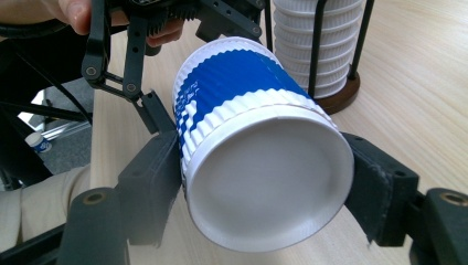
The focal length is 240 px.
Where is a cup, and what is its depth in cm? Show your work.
Location: (267, 161)
Endpoints: (188, 202), (307, 96)
Size in pixels = sqrt((307 - 188)**2 + (202 - 96)**2) = 159 px
True size ~ 4.9 cm
Depth = focal length * true size / size in pixels = 240 * 4.9 / 159 = 7.4 cm
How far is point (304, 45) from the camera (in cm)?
21.6
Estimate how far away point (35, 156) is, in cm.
47.3
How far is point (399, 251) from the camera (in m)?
0.17
